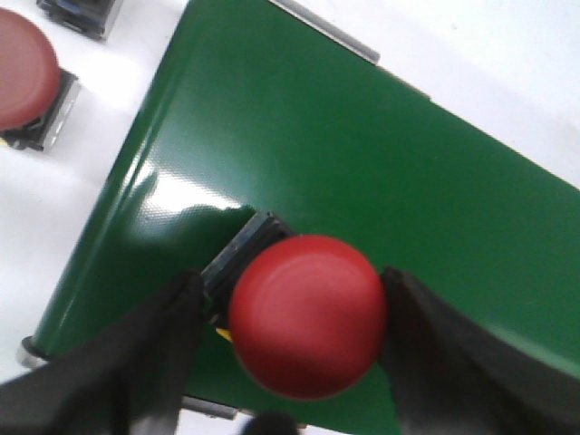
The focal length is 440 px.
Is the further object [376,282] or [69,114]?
[69,114]

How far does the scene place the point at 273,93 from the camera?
0.581 feet

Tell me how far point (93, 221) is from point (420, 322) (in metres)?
0.118

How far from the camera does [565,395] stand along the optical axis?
0.065 metres

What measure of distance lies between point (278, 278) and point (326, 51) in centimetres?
11.3

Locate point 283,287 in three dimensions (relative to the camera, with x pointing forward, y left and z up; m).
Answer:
(0.106, 0.002, -0.022)

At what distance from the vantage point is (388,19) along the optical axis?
0.904 feet

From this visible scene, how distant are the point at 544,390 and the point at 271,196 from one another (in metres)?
0.125

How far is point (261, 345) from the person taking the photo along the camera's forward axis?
0.106 meters

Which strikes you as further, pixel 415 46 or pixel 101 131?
pixel 415 46

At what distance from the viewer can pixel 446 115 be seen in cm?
20.6

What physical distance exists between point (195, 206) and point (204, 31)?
6.6 cm

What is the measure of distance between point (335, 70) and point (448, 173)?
2.84 inches

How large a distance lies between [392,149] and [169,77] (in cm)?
9.9

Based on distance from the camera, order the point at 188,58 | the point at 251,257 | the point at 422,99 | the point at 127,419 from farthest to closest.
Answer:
the point at 422,99 > the point at 188,58 > the point at 251,257 > the point at 127,419

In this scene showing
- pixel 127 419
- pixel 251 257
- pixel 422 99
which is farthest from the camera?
pixel 422 99

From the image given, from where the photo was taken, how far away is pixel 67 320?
0.500ft

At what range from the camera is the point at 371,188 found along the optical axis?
7.64 inches

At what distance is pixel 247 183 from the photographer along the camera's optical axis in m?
0.175

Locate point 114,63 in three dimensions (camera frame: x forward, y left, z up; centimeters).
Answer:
(22.1, 8.7, 6.6)

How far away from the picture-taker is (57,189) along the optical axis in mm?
213

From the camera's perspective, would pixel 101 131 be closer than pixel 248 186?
No

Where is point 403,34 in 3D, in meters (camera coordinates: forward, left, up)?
(0.280, -0.071, 0.102)
